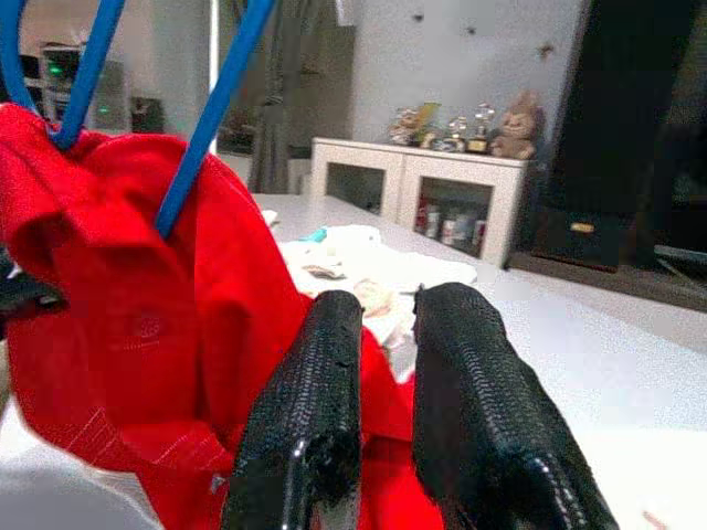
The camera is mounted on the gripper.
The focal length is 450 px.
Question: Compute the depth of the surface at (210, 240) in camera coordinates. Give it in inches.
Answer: 7.0 in

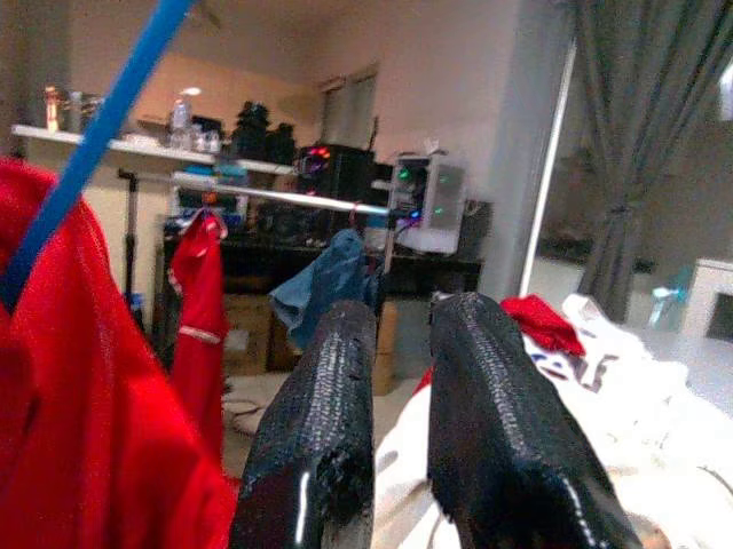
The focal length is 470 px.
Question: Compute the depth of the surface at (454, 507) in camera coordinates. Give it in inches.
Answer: 2.8 in

